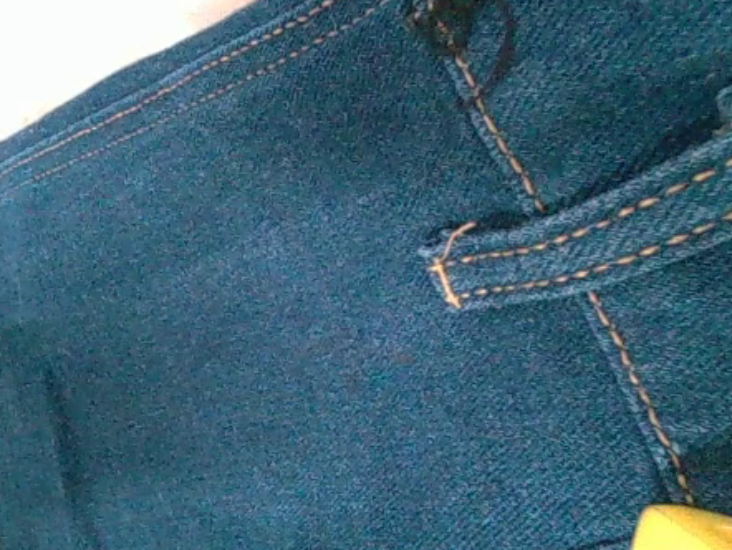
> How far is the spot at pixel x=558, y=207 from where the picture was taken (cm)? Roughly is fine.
Maybe 11cm.
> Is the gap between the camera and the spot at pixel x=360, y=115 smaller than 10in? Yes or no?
Yes
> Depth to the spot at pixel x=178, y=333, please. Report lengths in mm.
167mm, roughly.
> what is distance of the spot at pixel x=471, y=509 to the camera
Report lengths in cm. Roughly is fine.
Maybe 12cm.
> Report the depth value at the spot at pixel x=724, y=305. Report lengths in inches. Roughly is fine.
4in or so.
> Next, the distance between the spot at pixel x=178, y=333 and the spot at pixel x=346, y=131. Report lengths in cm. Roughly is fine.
It's about 7cm.
